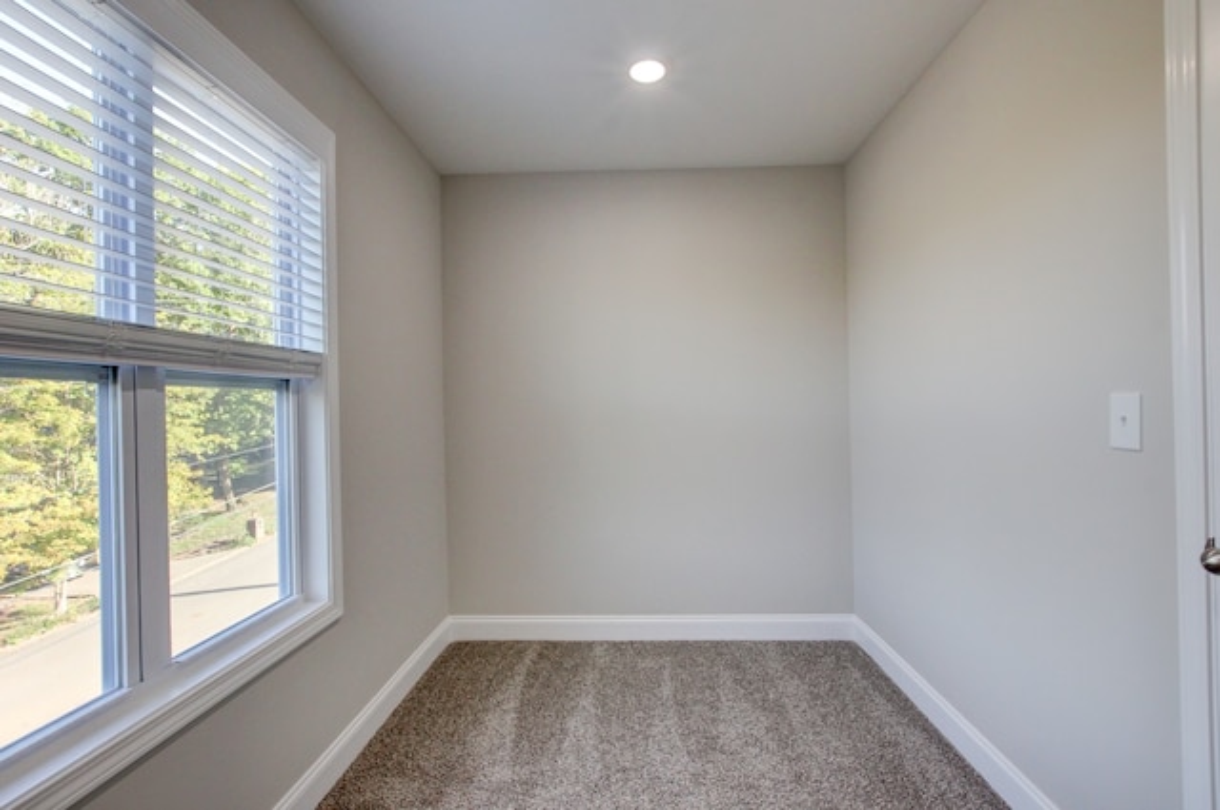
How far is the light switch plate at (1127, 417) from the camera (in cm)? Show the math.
Edge pixels: (1126, 391), (1126, 450)
Actual span ≈ 13.7 cm
Span in the image = 450 - 391 = 59 px
Focal length ≈ 550 px
Distance from the camera = focal length · actual span / span in the image = 550 · 13.7 / 59 = 127.7 cm
